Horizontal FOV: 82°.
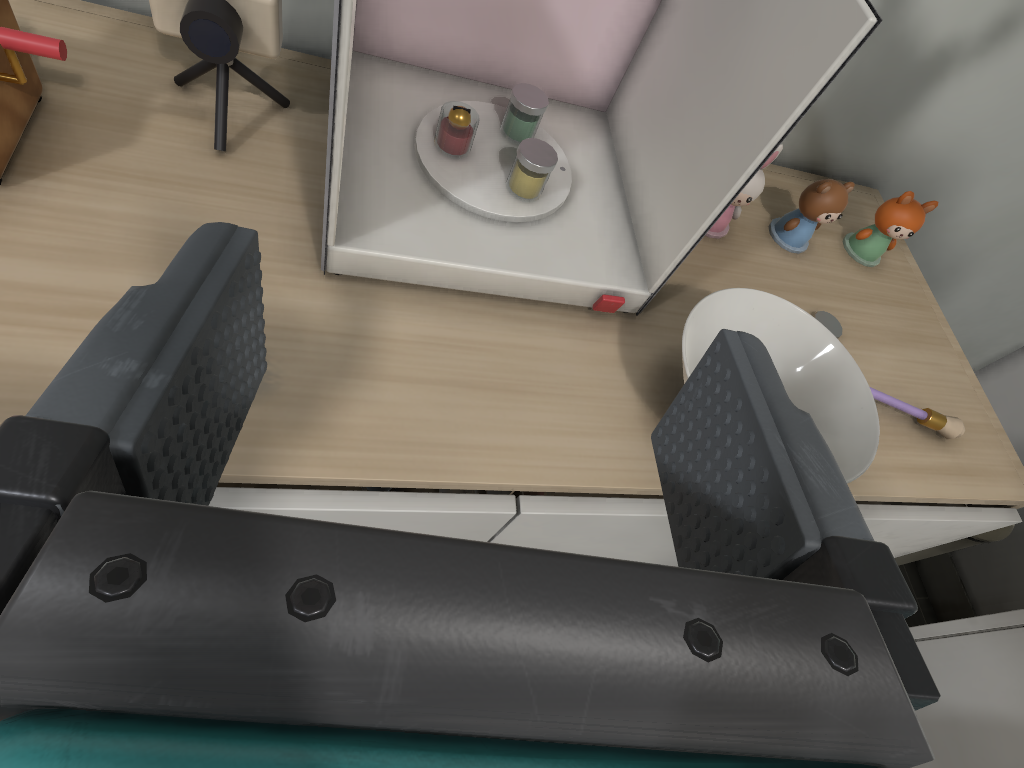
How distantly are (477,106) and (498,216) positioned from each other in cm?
14.9

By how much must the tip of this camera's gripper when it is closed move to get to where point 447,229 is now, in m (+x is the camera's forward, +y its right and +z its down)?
(0.391, -0.052, -0.130)

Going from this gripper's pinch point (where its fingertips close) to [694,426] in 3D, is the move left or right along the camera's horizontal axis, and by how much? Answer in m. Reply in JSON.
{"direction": "right", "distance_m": 0.046}

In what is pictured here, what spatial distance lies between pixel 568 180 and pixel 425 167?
0.147m

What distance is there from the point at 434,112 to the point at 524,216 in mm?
147

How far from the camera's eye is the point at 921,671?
0.079 meters

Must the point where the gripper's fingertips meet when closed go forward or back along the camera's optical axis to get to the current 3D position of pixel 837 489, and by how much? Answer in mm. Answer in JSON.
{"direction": "back", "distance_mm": 32}

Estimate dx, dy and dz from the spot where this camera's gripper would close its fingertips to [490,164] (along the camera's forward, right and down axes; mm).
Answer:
(437, -15, -205)

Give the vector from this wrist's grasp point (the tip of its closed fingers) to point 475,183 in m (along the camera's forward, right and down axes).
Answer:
(0.418, -0.028, -0.180)

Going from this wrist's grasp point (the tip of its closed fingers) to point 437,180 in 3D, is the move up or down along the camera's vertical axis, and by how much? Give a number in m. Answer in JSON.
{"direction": "up", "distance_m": 0.178}

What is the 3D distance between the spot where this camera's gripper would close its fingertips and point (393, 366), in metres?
0.363

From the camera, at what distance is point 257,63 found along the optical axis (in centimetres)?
60.6

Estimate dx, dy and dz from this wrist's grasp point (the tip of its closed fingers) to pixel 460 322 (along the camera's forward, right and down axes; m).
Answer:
(0.393, -0.040, -0.047)

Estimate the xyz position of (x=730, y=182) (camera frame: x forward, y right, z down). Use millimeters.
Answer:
(455, 169, -156)

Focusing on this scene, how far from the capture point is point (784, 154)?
32.29 inches

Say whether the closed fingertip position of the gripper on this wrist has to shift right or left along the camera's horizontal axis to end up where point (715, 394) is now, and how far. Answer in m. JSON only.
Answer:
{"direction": "right", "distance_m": 0.049}

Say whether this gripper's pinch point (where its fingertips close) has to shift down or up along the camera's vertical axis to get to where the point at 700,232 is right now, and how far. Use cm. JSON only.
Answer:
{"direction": "up", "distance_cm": 11.9}

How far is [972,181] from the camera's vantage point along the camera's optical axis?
89.3 centimetres

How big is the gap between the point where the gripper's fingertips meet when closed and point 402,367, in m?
0.363

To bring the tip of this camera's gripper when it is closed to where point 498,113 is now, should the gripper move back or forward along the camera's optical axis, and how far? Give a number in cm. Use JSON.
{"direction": "forward", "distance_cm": 48.0}
